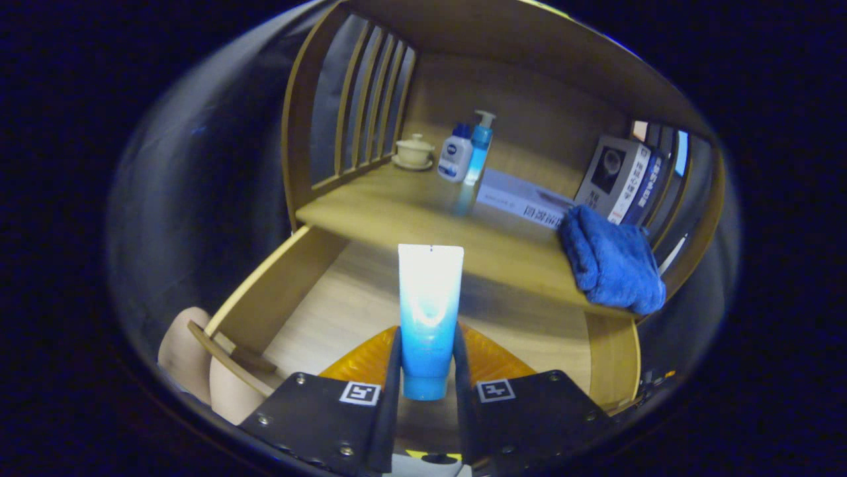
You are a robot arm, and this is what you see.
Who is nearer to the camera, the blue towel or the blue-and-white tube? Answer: The blue-and-white tube
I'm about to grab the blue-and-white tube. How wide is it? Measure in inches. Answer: 1.3 in
